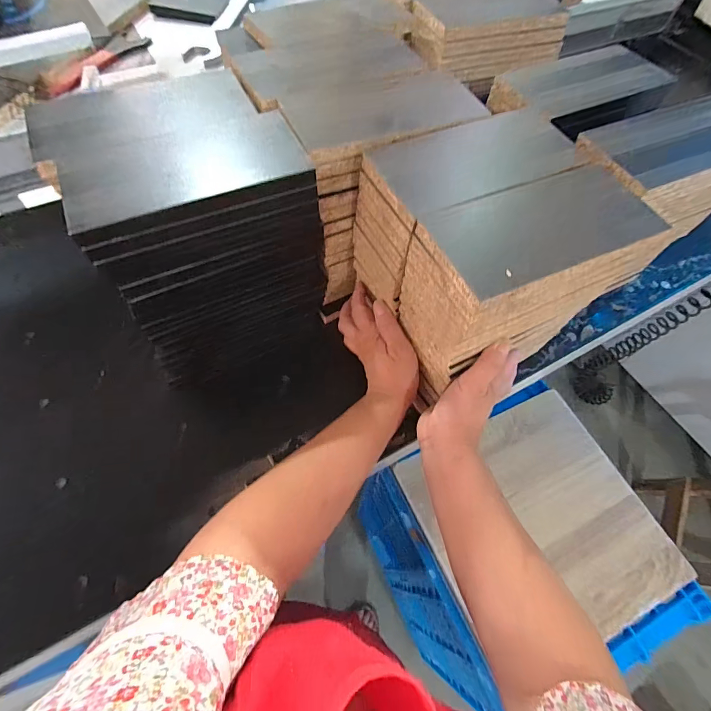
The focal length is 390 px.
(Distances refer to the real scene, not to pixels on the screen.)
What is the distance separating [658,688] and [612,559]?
100.6 cm

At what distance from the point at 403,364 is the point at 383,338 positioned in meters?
0.04

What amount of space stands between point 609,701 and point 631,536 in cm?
49.7

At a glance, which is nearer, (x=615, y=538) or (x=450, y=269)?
(x=450, y=269)

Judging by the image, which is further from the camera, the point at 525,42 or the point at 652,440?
the point at 652,440

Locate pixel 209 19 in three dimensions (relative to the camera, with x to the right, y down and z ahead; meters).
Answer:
(-0.258, -0.596, 0.683)

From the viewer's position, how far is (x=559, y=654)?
28.3 centimetres

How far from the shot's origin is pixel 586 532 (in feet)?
2.14

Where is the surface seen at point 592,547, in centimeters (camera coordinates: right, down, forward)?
(39.7, 32.1, 64.4)

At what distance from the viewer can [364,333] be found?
0.43 meters

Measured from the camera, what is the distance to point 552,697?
26.3 centimetres

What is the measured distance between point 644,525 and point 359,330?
2.061 feet

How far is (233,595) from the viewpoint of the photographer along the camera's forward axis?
248 millimetres

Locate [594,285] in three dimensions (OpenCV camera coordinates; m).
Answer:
(0.228, -0.067, 0.366)

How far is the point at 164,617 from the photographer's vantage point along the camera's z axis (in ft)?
0.72

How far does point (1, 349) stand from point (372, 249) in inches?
18.40

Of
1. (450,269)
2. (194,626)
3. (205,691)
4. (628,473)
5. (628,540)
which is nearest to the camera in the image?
(205,691)

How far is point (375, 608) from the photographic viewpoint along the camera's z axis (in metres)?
1.16

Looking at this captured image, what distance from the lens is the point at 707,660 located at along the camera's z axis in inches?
48.97

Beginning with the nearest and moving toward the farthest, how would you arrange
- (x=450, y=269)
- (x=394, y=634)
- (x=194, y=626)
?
1. (x=194, y=626)
2. (x=450, y=269)
3. (x=394, y=634)

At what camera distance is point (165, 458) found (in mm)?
422

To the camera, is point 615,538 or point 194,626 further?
point 615,538

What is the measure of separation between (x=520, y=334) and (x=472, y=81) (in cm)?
39.0
